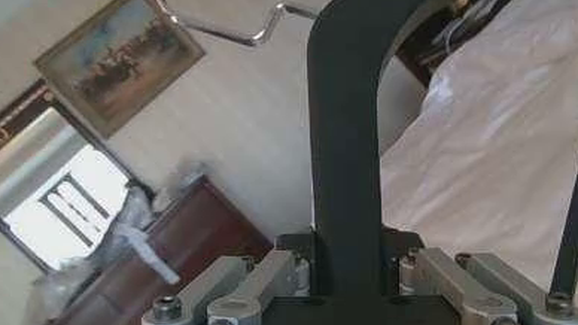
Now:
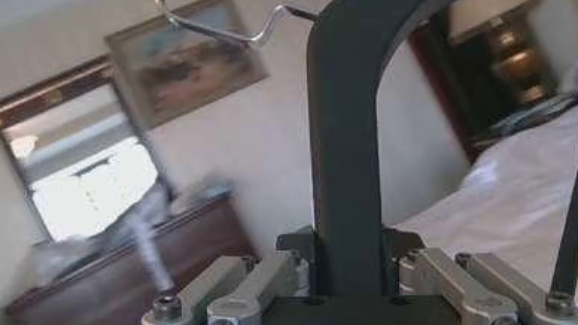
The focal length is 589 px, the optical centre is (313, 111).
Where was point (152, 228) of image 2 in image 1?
[143, 231]
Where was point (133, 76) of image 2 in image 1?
[74, 92]
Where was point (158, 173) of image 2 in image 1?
[129, 176]
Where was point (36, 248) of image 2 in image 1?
[36, 284]
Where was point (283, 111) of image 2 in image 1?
[231, 81]
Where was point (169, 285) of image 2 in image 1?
[175, 278]
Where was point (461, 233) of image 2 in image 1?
[437, 154]
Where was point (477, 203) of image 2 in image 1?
[442, 122]
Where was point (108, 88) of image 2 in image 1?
[52, 111]
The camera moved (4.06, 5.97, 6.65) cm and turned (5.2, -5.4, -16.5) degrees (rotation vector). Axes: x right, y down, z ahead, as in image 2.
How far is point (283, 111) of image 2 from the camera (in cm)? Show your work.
In image 1: (231, 81)
Lens distortion: small
Without the rotation = (231, 81) rotated by (-5.2, 5.4, 16.5) degrees = (291, 120)
Shift in y = 120 - 111 = 9 px, too small to triangulate
Depth by eye ≈ 373.0 cm
